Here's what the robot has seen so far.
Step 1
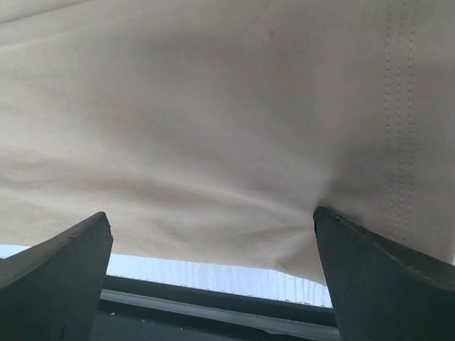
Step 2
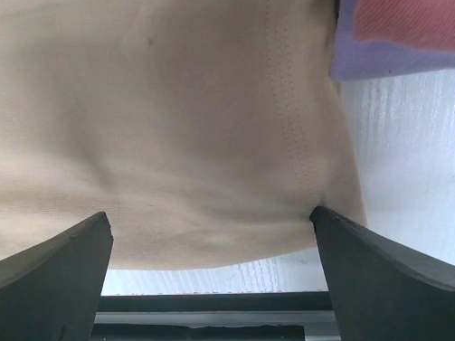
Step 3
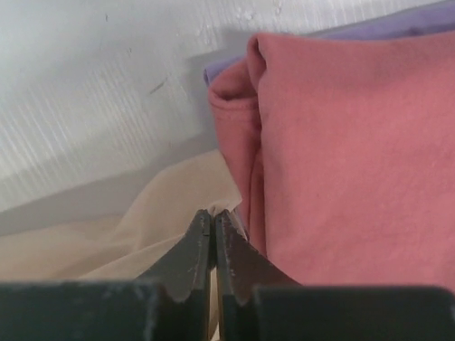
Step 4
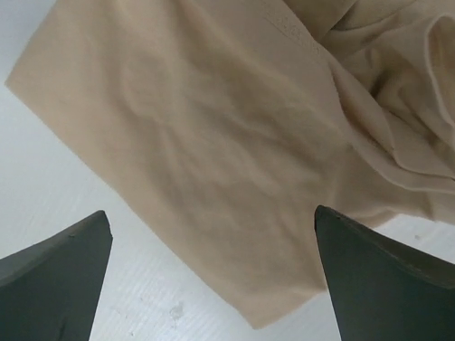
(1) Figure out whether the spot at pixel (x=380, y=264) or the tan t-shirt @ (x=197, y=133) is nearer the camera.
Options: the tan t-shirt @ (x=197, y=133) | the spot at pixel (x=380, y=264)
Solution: the spot at pixel (x=380, y=264)
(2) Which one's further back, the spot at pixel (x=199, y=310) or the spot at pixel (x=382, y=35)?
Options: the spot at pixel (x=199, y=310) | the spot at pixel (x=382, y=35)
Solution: the spot at pixel (x=199, y=310)
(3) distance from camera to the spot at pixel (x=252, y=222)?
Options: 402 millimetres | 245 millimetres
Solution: 245 millimetres
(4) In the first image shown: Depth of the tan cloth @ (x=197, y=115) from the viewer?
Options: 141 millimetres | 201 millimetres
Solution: 141 millimetres
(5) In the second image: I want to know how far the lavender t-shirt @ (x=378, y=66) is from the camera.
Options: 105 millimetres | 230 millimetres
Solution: 105 millimetres
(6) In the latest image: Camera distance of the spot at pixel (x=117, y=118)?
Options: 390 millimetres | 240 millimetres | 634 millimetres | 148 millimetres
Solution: 240 millimetres
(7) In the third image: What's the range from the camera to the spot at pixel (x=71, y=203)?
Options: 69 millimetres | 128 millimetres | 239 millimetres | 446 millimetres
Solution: 239 millimetres
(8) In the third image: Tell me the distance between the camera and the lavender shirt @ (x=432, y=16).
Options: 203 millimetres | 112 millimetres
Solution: 203 millimetres
